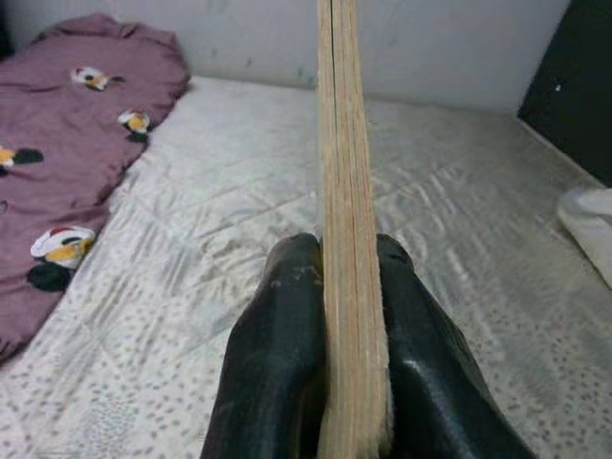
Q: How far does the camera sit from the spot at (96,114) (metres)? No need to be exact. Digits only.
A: 0.93
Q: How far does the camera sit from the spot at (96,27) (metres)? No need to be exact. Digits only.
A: 1.22
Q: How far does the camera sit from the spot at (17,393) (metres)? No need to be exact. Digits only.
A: 0.43
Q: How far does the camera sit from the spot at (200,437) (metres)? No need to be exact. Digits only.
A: 0.42
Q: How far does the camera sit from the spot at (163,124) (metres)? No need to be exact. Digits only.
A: 1.01
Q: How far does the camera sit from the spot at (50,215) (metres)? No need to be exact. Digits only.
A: 0.64
